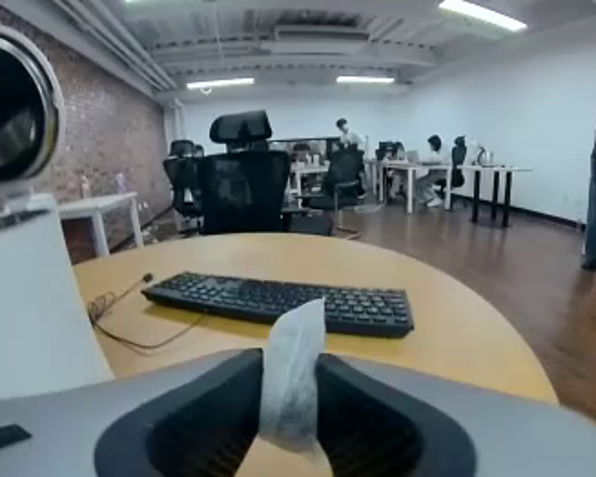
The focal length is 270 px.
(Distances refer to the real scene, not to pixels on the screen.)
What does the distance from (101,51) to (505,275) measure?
457.8 cm

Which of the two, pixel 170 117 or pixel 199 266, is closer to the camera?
pixel 199 266

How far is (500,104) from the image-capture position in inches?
122.83

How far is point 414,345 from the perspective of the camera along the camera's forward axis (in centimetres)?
31.7

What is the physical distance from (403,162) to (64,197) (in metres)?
4.227

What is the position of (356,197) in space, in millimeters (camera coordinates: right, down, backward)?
(602, -420, -2777)

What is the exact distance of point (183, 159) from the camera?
2789mm

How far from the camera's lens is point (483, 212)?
3466 mm

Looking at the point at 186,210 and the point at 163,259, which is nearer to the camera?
the point at 163,259

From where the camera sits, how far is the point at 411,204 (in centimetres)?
373.7

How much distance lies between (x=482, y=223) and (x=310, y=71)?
3.870 metres

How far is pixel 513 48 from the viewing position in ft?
8.695

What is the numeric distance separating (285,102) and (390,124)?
2115 millimetres

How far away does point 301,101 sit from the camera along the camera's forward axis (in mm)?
4717

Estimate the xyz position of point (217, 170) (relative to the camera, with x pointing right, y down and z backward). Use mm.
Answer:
(-405, -342, -1327)

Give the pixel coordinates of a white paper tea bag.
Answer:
(294, 374)

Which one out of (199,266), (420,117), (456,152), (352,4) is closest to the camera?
(199,266)

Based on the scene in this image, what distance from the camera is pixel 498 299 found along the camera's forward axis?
1520mm
